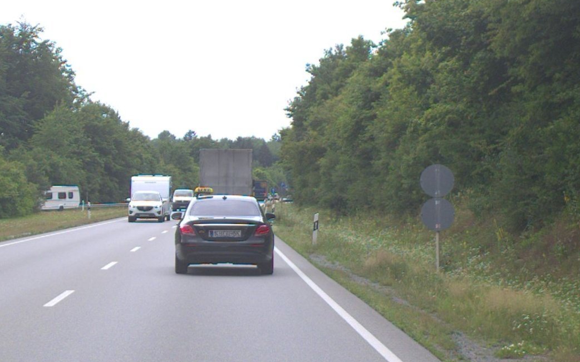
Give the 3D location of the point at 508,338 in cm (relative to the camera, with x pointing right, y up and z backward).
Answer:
(230, -165, -2018)

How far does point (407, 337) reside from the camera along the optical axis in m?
19.8

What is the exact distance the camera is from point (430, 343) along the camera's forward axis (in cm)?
1914

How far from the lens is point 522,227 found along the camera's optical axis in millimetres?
46521

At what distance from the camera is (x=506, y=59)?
1731 inches

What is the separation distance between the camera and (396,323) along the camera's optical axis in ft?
72.0

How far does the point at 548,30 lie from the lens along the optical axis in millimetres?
36300

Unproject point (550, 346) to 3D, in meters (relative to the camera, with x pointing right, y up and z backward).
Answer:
(2.64, -1.66, -19.39)

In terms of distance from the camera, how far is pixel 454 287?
28.3 m

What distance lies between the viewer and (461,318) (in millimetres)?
23316

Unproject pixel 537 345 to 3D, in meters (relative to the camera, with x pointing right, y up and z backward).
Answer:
(2.46, -1.63, -19.09)

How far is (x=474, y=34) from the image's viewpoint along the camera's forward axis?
150 feet
